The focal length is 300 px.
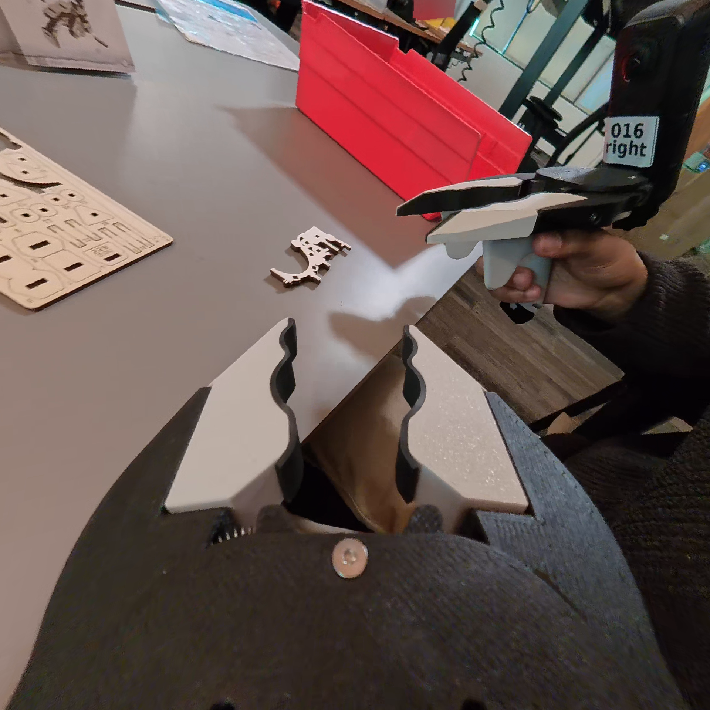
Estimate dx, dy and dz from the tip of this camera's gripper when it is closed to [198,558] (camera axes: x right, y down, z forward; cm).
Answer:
(-2.6, 4.9, -10.2)

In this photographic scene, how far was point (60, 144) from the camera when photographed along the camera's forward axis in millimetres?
218

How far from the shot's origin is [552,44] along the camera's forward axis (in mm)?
1185

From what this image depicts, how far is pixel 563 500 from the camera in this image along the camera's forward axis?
2.48 inches

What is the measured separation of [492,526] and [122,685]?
6.1 centimetres

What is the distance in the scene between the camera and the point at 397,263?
302 millimetres

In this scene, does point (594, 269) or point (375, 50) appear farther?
point (375, 50)

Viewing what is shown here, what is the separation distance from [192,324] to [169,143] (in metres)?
0.208

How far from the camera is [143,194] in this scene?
8.76 inches

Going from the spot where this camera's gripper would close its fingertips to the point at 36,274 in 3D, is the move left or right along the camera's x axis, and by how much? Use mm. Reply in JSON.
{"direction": "left", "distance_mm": 168}

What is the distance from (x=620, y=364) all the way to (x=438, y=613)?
0.364 metres

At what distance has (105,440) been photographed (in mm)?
131

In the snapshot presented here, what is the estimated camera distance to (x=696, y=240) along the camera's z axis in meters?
3.126

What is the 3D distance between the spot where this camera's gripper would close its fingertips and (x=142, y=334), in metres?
0.117

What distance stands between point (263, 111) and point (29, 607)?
1.612 ft

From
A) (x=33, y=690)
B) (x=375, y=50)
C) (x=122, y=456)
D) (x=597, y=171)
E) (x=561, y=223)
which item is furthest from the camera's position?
(x=375, y=50)

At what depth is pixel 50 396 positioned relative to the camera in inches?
5.21

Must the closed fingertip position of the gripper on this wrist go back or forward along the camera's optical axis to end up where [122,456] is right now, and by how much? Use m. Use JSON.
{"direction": "back", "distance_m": 0.023}

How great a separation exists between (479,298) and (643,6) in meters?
1.301

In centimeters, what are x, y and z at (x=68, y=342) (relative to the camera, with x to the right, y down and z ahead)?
(-14.1, -0.6, 14.7)

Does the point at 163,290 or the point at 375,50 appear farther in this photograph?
the point at 375,50

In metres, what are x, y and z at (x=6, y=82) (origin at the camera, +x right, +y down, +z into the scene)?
(-0.272, -0.212, 0.232)

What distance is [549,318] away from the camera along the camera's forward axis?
2.007 metres

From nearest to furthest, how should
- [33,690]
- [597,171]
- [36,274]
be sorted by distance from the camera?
[33,690] → [36,274] → [597,171]

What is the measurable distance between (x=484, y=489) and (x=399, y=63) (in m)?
0.663

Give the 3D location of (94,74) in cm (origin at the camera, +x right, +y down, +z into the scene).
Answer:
(-24.9, -26.8, 28.5)

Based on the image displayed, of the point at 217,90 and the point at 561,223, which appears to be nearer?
the point at 561,223
